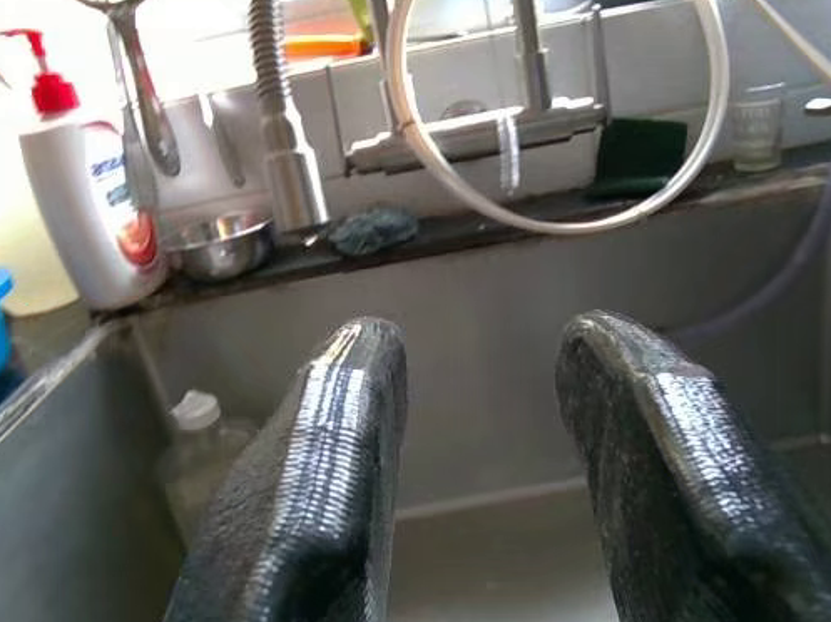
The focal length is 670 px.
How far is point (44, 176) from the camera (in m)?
0.43
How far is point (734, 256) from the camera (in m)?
0.49
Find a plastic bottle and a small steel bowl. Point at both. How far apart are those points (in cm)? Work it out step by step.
Plastic bottle: pixel (74, 158), depth ≈ 43.9 cm
Small steel bowl: pixel (216, 249), depth ≈ 48.1 cm
Gap in the image plane ≈ 10.0 cm
Depth gap = 48.1 - 43.9 = 4.2 cm
Straight-line distance = sqrt(gap in the image plane^2 + depth gap^2) = sqrt(10.0^2 + 4.2^2) = 10.8 cm
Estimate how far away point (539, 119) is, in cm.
46.1
